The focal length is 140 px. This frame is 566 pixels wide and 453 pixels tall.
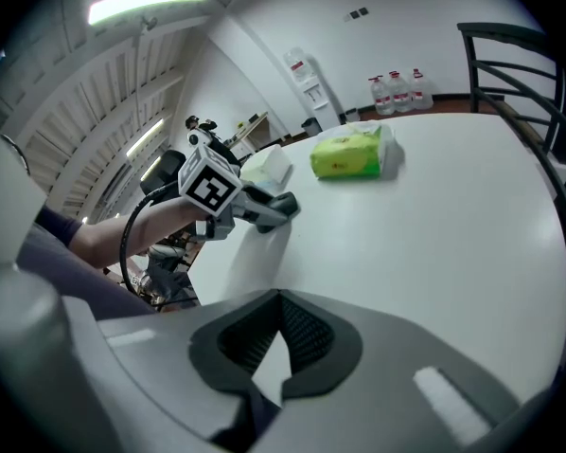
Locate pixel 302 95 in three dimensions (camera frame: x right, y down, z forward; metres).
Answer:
(0.311, -2.096, 1.784)

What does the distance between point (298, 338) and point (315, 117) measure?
274.8cm

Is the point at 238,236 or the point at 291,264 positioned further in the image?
the point at 238,236

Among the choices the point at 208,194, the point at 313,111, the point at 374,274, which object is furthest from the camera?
the point at 313,111

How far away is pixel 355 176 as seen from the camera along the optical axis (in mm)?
248

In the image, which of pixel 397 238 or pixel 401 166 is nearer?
pixel 397 238

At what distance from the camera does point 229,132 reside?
10.565ft

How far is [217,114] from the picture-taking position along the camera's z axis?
9.325ft

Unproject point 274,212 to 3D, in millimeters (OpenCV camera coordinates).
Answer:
(-15, -26, 269)

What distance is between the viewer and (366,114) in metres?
1.632

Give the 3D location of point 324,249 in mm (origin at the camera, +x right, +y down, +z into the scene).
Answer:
(62, 35, 210)

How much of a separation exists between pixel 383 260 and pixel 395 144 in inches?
9.75

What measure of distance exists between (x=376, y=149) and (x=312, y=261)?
0.671 ft

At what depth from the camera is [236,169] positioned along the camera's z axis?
0.784 ft

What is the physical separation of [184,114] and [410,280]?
5.486m

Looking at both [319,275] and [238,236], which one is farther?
[238,236]

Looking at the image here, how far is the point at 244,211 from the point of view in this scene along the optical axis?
24.3 cm

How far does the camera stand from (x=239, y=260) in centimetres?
31.4

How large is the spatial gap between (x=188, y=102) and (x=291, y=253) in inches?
194.45

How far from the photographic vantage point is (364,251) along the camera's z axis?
0.566 ft

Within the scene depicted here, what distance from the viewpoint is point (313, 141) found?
1.384 feet

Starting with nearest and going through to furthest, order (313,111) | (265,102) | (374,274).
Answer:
(374,274) < (313,111) < (265,102)

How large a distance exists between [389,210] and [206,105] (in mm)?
4445
